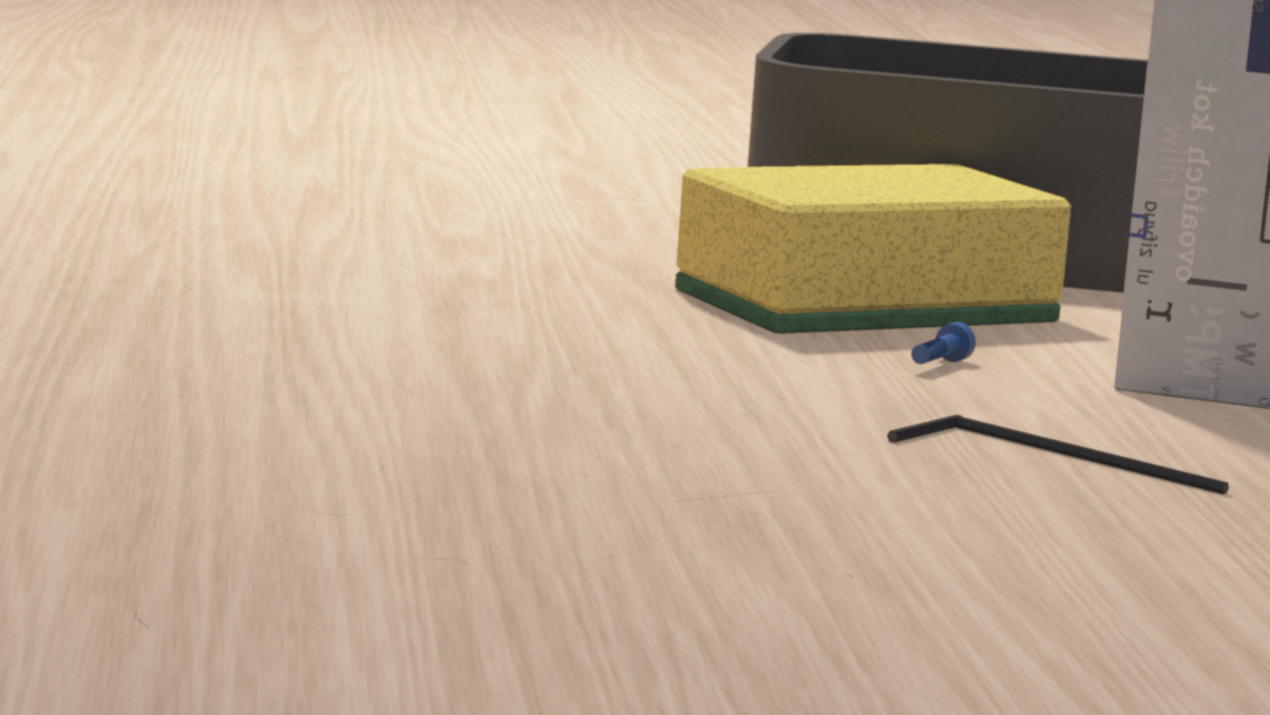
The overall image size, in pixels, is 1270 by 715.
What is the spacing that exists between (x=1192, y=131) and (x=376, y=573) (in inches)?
12.36

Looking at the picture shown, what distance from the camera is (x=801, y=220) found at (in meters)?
0.92

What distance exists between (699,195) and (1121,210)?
0.15 m

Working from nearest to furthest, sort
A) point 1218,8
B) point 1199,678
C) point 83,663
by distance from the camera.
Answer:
1. point 83,663
2. point 1199,678
3. point 1218,8

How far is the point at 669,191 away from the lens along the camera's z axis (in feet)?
3.83

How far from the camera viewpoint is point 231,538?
2.217 ft

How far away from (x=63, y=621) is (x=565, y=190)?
0.56 m

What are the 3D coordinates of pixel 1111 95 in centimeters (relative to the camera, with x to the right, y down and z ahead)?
(15.8, -8.7, 101.5)

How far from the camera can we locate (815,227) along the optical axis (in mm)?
922

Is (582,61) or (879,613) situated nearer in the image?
(879,613)

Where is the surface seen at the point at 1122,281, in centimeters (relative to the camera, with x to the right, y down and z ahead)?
(16.3, -2.5, 102.7)

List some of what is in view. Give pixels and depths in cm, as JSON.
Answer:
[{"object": "hex key", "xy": [1059, 449], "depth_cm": 80.1}]

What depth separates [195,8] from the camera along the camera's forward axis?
5.399 feet

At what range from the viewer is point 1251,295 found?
34.05 inches

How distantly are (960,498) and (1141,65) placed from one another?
40.6cm

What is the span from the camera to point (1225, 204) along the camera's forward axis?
0.86 metres

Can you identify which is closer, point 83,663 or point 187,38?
point 83,663

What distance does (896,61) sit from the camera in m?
1.13
